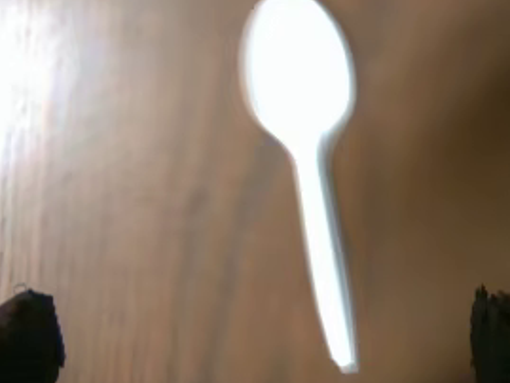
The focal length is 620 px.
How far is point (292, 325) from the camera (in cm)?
27.3
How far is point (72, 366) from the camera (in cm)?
26.9
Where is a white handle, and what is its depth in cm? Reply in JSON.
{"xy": [323, 239], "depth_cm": 26.8}
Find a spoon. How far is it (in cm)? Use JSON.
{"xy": [298, 72], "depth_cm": 25.6}
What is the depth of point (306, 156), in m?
0.26
